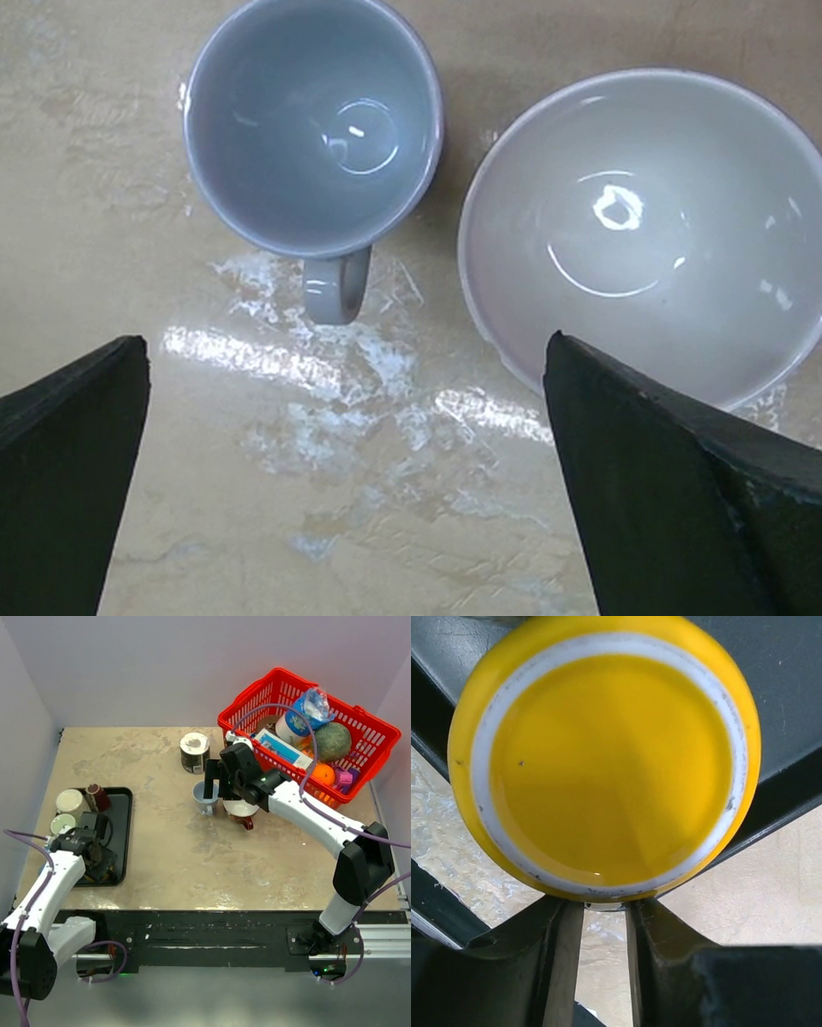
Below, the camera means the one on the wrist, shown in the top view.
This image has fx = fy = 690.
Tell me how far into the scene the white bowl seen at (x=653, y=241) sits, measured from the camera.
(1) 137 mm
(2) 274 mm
(2) 274 mm
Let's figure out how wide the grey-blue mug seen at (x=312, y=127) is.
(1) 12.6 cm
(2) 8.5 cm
(2) 8.5 cm
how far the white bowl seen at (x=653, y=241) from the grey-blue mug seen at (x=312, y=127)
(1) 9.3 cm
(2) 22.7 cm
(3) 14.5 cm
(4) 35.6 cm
(3) 14.5 cm
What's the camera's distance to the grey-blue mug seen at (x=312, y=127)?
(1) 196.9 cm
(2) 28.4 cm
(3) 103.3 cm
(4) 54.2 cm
(2) 28.4 cm
